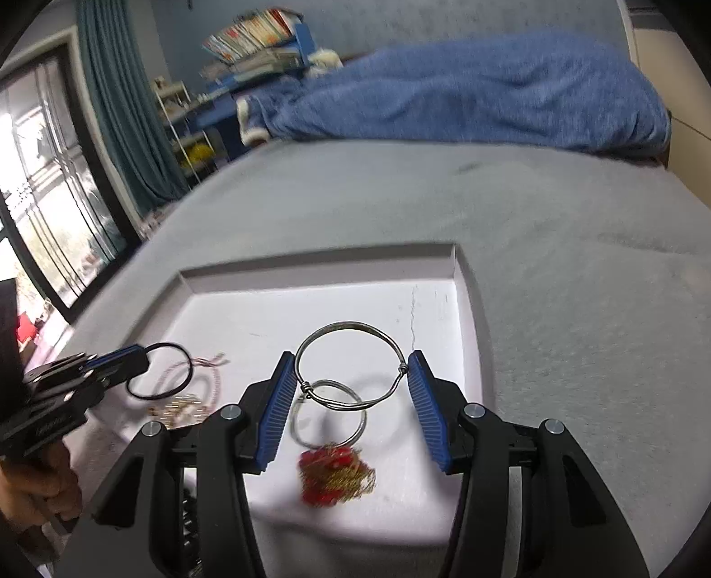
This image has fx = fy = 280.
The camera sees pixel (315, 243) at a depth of 31.4 cm.
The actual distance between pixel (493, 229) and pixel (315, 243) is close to 19.9 cm.
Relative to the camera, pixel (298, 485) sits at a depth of 12.3 cm.
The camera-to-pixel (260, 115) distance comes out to 76.6 cm.
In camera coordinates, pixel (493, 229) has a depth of 26.6 cm.
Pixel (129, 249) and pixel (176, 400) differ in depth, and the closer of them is pixel (176, 400).
